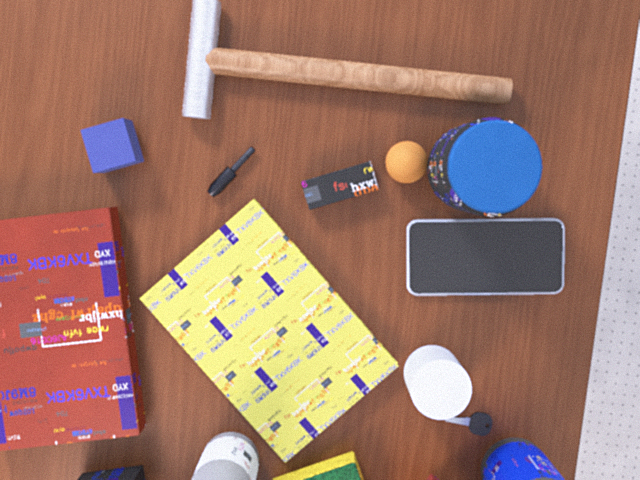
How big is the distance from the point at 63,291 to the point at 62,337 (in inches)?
1.73

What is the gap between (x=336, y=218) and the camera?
0.88 m

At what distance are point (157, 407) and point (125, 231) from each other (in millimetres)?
177

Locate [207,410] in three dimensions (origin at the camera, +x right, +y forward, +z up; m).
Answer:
(-0.112, 0.898, -0.169)

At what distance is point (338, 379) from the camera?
879 millimetres

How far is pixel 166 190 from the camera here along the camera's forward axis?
0.88 meters

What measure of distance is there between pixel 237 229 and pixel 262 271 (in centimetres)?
4.7

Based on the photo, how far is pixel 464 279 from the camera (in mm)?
880

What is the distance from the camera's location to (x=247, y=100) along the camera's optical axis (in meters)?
0.88

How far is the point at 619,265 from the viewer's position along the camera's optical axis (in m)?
1.59

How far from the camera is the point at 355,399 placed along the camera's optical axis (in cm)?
88.1

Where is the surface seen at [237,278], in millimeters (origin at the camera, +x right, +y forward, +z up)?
(-80, 872, -37)

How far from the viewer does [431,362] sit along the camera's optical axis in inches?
32.39

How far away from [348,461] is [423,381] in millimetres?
118

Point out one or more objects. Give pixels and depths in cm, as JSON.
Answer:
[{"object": "plug", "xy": [228, 174], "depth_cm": 86.8}, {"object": "book", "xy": [269, 331], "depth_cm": 87.6}]
